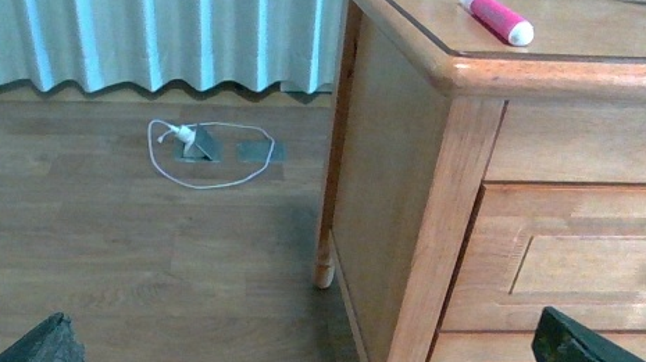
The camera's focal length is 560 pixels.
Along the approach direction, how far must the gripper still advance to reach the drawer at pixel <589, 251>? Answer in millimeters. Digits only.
289
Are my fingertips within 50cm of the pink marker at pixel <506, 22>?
Yes
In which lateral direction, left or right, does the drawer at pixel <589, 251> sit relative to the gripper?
right
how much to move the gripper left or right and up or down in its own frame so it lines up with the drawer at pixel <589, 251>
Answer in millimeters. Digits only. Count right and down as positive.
(265, 166)
